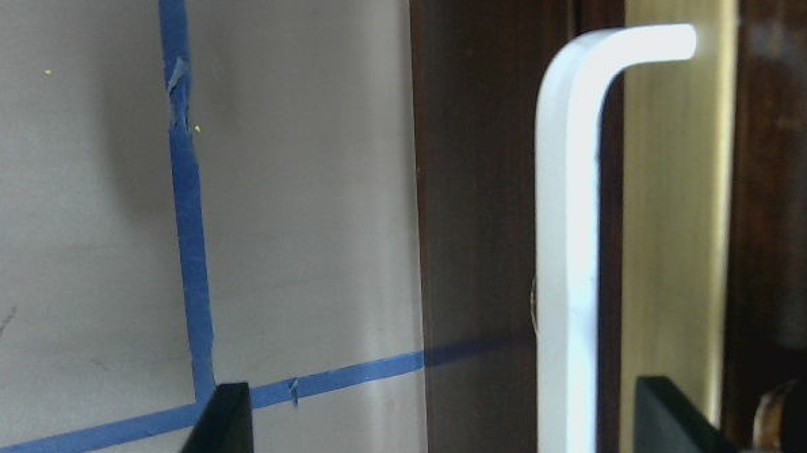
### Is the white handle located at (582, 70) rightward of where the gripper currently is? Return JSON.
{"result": true}

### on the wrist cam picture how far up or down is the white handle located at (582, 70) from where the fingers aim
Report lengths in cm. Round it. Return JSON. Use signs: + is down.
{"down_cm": -8}

